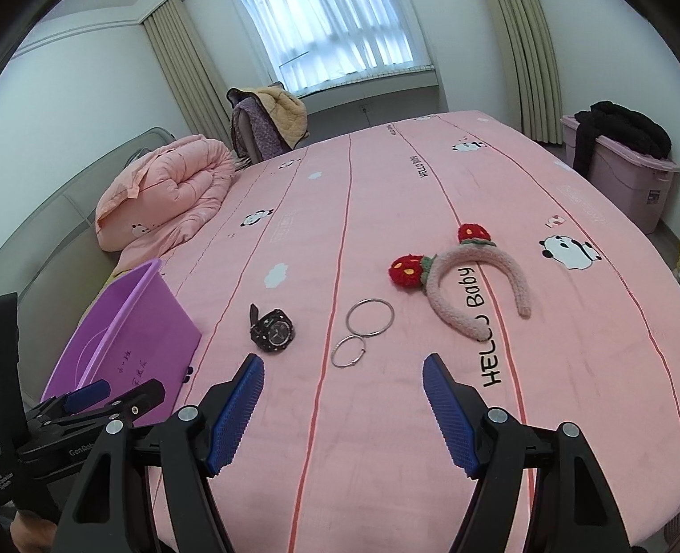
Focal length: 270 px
> please estimate depth for the point at [273, 115]
Roughly 60.5 in.
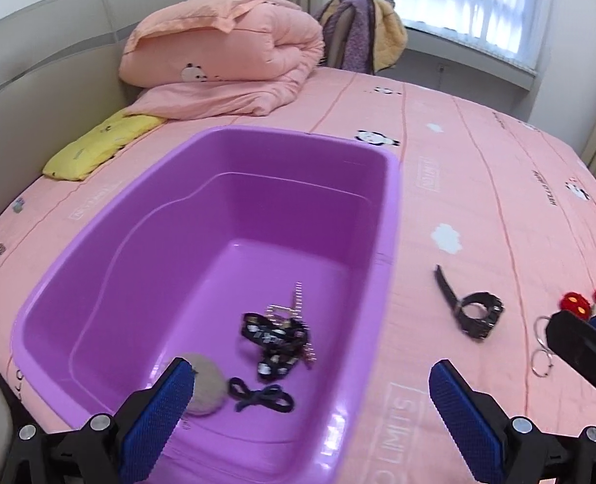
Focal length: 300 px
> please estimate depth for the point at [304, 362]
Roughly 12.9 in.
